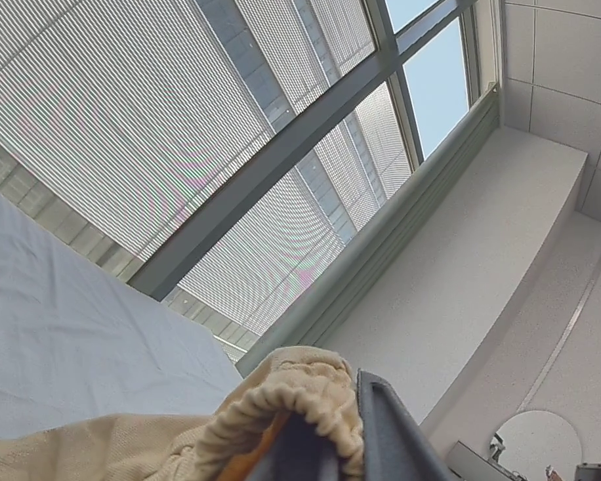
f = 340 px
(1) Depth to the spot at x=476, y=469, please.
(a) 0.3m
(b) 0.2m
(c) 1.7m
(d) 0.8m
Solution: (c)
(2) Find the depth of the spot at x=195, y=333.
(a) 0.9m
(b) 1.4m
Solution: (b)
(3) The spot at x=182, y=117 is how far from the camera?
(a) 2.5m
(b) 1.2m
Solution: (b)
